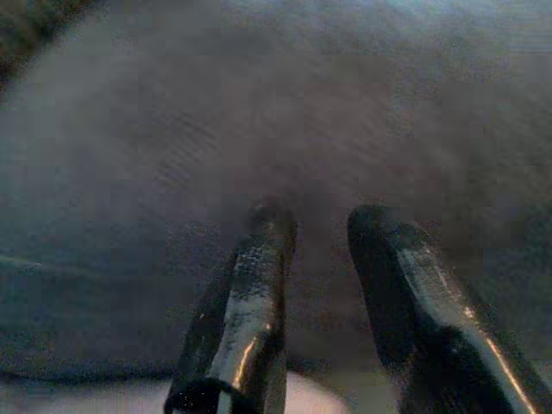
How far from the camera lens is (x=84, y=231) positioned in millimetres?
190

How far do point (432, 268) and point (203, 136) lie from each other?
159 mm

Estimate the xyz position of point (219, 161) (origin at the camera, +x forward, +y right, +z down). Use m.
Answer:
(0.191, -0.032, -0.024)

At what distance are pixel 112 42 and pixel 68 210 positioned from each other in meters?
0.134

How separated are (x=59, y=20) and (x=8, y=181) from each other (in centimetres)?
19.1

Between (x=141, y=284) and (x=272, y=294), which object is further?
(x=141, y=284)

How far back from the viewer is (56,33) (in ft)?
0.906

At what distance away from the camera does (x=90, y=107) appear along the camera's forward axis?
8.37 inches

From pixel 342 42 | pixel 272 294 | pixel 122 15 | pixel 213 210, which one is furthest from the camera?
pixel 122 15

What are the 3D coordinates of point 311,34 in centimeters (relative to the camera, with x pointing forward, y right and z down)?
(23.1, 2.3, -11.5)

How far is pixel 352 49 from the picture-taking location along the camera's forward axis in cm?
22.1

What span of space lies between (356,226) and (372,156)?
109 mm

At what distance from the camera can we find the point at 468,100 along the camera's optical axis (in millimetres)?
207

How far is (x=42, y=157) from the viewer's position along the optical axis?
0.201 metres

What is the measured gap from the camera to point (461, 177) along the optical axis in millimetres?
194

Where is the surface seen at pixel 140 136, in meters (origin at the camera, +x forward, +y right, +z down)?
(0.200, -0.079, -0.040)

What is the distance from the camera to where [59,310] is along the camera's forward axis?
0.208 meters

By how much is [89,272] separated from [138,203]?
0.050 m

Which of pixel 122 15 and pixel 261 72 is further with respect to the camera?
pixel 122 15

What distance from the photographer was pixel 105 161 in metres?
0.196

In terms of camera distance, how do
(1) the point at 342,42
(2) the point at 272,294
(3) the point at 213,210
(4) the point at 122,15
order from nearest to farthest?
1. (2) the point at 272,294
2. (3) the point at 213,210
3. (1) the point at 342,42
4. (4) the point at 122,15

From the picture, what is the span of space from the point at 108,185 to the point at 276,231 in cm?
15.0

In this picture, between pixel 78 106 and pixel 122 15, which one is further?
pixel 122 15
